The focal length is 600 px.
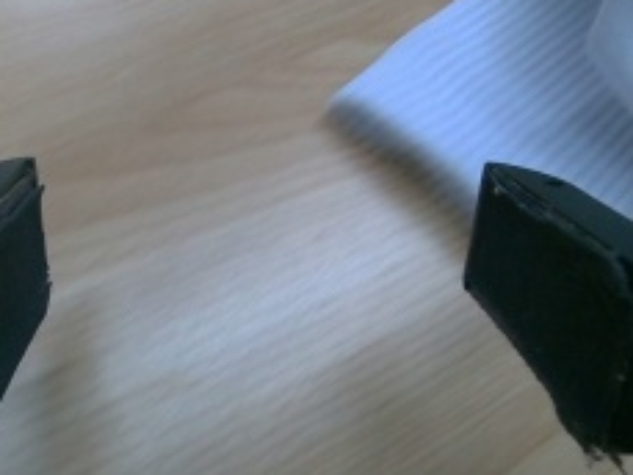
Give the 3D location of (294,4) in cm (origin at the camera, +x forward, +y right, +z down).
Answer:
(16.8, -0.7, -6.6)

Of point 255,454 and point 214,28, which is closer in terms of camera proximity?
point 255,454

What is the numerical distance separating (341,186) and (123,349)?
6.3cm

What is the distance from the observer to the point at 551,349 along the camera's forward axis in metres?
0.089

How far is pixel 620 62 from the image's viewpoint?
144 mm

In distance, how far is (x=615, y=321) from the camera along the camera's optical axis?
0.078m

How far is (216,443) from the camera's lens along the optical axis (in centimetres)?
11.6

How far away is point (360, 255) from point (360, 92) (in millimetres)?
42

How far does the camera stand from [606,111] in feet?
0.542

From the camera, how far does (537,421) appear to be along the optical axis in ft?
0.433

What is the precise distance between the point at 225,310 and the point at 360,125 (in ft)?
0.197

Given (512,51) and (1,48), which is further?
(512,51)

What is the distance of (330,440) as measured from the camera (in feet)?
0.396

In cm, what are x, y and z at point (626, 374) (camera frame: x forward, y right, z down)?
(7.7, 3.6, 1.6)

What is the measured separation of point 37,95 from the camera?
139mm

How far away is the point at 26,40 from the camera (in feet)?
0.476

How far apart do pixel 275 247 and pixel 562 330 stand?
0.213ft

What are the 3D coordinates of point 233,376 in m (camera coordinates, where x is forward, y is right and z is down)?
(0.122, -0.017, 0.028)

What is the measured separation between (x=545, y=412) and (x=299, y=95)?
9.1cm

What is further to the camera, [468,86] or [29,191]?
[468,86]

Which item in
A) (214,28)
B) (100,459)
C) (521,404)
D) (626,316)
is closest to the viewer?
(626,316)

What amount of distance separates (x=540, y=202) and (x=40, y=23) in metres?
0.130

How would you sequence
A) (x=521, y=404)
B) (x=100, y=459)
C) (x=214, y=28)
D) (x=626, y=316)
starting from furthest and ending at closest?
(x=214, y=28)
(x=521, y=404)
(x=100, y=459)
(x=626, y=316)
